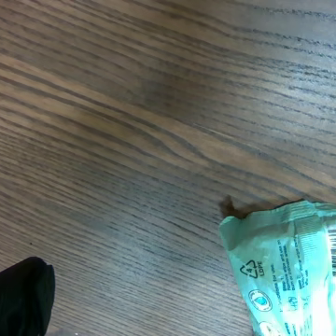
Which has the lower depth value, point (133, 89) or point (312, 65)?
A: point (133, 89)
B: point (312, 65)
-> B
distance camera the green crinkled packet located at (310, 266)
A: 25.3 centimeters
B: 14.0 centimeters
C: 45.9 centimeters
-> B
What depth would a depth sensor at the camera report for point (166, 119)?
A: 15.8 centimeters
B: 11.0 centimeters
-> A
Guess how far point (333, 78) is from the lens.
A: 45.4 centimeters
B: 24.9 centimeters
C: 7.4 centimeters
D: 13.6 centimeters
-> D
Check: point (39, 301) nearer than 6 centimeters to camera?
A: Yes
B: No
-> B
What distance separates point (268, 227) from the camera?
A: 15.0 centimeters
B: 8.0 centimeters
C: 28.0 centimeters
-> A
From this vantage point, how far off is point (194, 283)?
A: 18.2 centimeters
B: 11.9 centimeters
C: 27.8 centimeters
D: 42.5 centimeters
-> A
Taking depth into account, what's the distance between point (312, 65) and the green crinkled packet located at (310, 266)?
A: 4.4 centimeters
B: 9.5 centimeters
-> B
